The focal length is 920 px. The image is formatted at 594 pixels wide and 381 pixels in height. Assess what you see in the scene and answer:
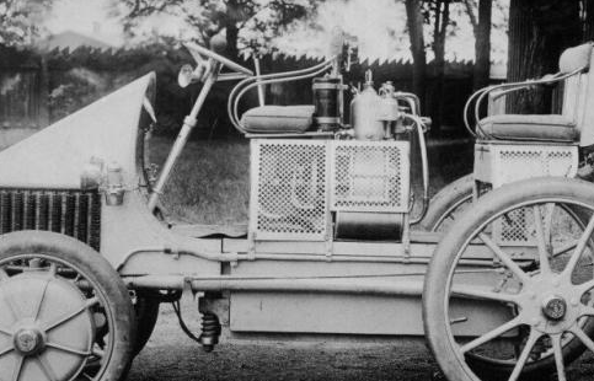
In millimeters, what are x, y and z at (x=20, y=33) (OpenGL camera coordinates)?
(-3890, 2207, -13019)

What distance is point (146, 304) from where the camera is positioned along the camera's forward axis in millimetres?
4537

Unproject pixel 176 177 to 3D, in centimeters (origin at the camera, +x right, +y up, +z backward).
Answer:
(-140, 15, -1075)

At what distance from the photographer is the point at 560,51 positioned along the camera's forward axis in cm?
1019

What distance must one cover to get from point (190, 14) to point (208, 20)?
0.26 m

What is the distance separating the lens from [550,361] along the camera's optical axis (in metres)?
4.43

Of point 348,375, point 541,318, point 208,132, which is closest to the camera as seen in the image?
point 541,318

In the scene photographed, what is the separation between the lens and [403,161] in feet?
13.0

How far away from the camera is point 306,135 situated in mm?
4044

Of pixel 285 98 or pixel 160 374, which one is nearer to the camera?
pixel 160 374

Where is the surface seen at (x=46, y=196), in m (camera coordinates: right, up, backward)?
(-1.08, -0.02, -4.00)

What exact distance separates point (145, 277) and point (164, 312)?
99.9 inches

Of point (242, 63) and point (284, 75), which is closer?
point (284, 75)

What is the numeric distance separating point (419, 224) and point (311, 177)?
1051mm

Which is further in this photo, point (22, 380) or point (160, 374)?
point (160, 374)

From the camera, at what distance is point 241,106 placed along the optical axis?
1379 centimetres

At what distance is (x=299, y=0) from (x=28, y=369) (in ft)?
31.6

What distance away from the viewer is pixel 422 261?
3982mm

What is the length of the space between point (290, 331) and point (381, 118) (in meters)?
1.00

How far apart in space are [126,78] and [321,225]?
10.3 m

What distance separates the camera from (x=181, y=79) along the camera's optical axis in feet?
13.5

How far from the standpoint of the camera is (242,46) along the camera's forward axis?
12900mm

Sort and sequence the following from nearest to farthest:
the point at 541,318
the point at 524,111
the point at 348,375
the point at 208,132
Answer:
the point at 541,318, the point at 348,375, the point at 524,111, the point at 208,132
